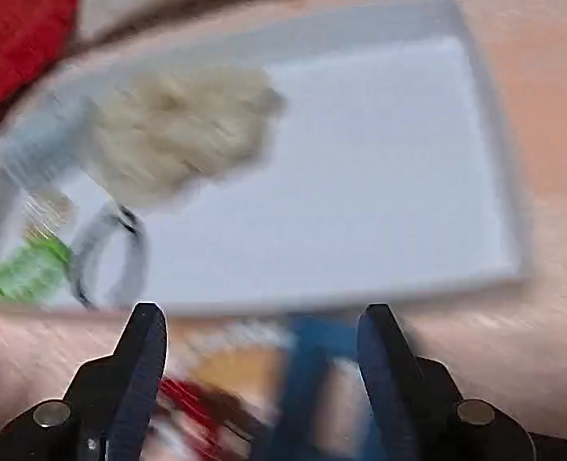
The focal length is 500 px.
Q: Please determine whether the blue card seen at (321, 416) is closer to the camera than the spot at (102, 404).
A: No.
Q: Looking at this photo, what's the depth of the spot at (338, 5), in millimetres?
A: The spot at (338, 5) appears at a camera distance of 379 millimetres.
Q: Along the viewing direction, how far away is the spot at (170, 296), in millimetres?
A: Along the camera's viewing axis, the spot at (170, 296) is 252 millimetres out.
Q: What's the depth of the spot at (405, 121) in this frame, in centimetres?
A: In this image, the depth of the spot at (405, 121) is roughly 27.6 centimetres.
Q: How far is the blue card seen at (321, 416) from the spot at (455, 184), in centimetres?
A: A straight line from the blue card seen at (321, 416) to the spot at (455, 184) would be 13.5 centimetres long.
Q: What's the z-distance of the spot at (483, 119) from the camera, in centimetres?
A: Looking through the camera, the spot at (483, 119) is about 25.8 centimetres away.
